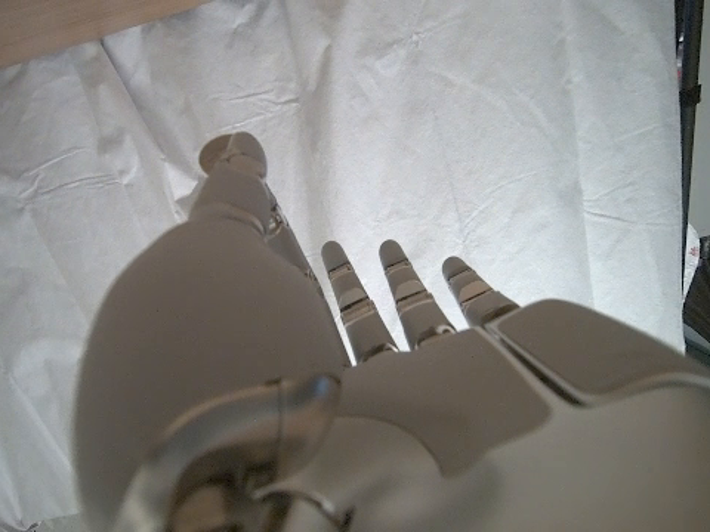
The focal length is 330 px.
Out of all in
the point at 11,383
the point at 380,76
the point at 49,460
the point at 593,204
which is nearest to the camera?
the point at 380,76

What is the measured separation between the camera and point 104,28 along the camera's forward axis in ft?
1.562

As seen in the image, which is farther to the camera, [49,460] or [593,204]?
[49,460]

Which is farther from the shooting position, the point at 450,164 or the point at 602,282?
the point at 602,282

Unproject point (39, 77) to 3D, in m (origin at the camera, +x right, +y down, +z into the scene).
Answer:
(-0.527, -0.288, 0.518)

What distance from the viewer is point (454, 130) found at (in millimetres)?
543

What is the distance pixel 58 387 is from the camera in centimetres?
67.0

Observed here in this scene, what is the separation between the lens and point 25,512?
0.772m

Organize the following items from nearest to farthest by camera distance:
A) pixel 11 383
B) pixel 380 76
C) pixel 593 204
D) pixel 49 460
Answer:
pixel 380 76 → pixel 593 204 → pixel 11 383 → pixel 49 460

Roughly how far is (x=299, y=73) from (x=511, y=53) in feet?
1.042

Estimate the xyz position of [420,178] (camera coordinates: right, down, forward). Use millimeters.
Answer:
(107, -133, 563)

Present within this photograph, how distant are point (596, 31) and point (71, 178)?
34.55 inches

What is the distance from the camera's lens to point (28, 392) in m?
0.660

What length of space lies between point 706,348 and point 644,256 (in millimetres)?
1809

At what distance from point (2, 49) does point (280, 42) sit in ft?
1.338

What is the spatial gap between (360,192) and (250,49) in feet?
0.889

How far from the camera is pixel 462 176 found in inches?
22.12

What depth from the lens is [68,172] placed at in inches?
21.88

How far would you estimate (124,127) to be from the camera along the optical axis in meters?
0.535

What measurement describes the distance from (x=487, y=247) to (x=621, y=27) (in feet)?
1.096

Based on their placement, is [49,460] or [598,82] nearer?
[598,82]

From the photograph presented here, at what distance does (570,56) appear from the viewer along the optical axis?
52.6 centimetres

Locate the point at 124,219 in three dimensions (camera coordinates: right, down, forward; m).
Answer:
(-0.429, -0.079, 0.580)
